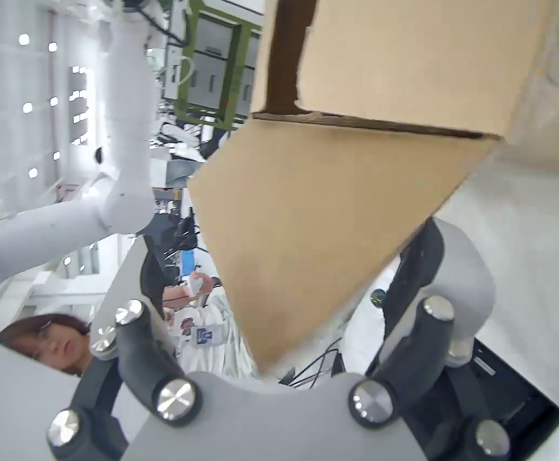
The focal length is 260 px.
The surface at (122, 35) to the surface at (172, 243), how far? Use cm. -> 353.6
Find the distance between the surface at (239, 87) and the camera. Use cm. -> 159.1
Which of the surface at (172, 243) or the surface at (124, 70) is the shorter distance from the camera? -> surface at (124, 70)
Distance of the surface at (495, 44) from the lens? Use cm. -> 8.1
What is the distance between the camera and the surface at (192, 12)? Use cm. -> 134.9
